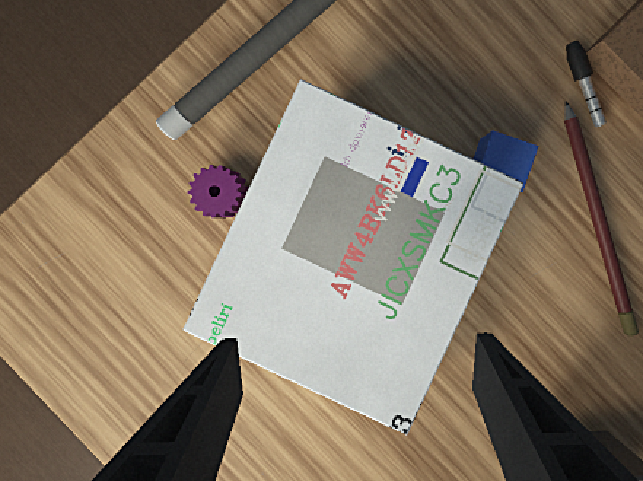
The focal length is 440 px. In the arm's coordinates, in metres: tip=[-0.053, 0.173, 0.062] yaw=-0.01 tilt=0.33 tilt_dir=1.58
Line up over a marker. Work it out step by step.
Marker: pixel (255, 51)
Where the gripper would land: (357, 307)
Error right in the image ~ -0.054 m
Error up in the image ~ 0.133 m
Image right, in the arm's axes = (cos(yaw), sin(yaw)) = (cos(-0.01), sin(-0.01)) = (1.000, -0.010)
Image up, in the arm's axes = (-sin(yaw), cos(yaw)) = (0.010, 1.000)
Move = error right * image right + error up * image up = -0.054 * (1.000, -0.010) + 0.133 * (0.010, 1.000) = (-0.053, 0.134) m
Goal = tip + move = (-0.053, 0.173) + (-0.053, 0.134) = (-0.106, 0.307) m
Length of the move = sqrt((-0.053)**2 + 0.134**2) = 0.144 m
Lined up before the move (within 0.02 m)? 0.144 >= 0.02, so no
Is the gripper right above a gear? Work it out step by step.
Gear: pixel (209, 191)
Where the gripper would land: (357, 307)
Error right in the image ~ -0.081 m
Error up in the image ~ 0.055 m
Image right, in the arm's axes = (cos(yaw), sin(yaw)) = (cos(-0.01), sin(-0.01)) = (1.000, -0.010)
Image up, in the arm's axes = (-sin(yaw), cos(yaw)) = (0.010, 1.000)
Move = error right * image right + error up * image up = -0.081 * (1.000, -0.010) + 0.055 * (0.010, 1.000) = (-0.080, 0.056) m
Goal = tip + move = (-0.053, 0.173) + (-0.080, 0.056) = (-0.133, 0.229) m
Length of the move = sqrt((-0.080)**2 + 0.056**2) = 0.098 m
Lined up (within 0.02 m)? 0.098 >= 0.02, so no
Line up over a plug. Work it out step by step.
Plug: pixel (585, 80)
Where the gripper would land: (357, 307)
Error right in the image ~ 0.133 m
Error up in the image ~ 0.115 m
Image right, in the arm's axes = (cos(yaw), sin(yaw)) = (cos(-0.01), sin(-0.01)) = (1.000, -0.010)
Image up, in the arm's axes = (-sin(yaw), cos(yaw)) = (0.010, 1.000)
Move = error right * image right + error up * image up = 0.133 * (1.000, -0.010) + 0.115 * (0.010, 1.000) = (0.134, 0.114) m
Goal = tip + move = (-0.053, 0.173) + (0.134, 0.114) = (0.081, 0.287) m
Length of the move = sqrt(0.134**2 + 0.114**2) = 0.176 m
Lined up before the move (within 0.02 m)? 0.176 >= 0.02, so no
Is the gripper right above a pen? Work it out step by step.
Pen: pixel (599, 222)
Where the gripper would land: (357, 307)
Error right in the image ~ 0.140 m
Error up in the image ~ 0.034 m
Image right, in the arm's axes = (cos(yaw), sin(yaw)) = (cos(-0.01), sin(-0.01)) = (1.000, -0.010)
Image up, in the arm's axes = (-sin(yaw), cos(yaw)) = (0.010, 1.000)
Move = error right * image right + error up * image up = 0.140 * (1.000, -0.010) + 0.034 * (0.010, 1.000) = (0.140, 0.033) m
Goal = tip + move = (-0.053, 0.173) + (0.140, 0.033) = (0.087, 0.206) m
Length of the move = sqrt(0.140**2 + 0.033**2) = 0.144 m
Lined up (within 0.02 m)? 0.144 >= 0.02, so no
